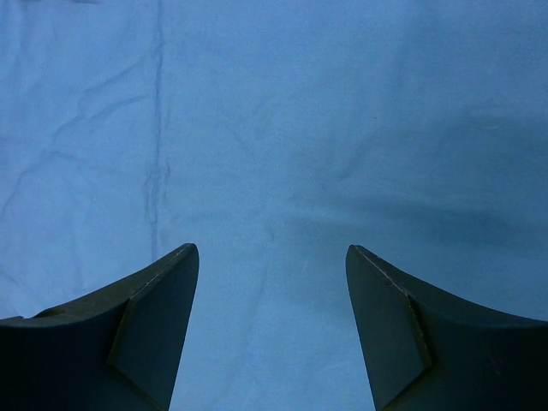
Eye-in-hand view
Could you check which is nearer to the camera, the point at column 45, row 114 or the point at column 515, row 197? The point at column 515, row 197
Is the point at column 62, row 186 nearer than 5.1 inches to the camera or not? No
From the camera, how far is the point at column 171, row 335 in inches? Approx. 4.5 inches
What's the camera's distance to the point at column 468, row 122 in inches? Approx. 7.3 inches
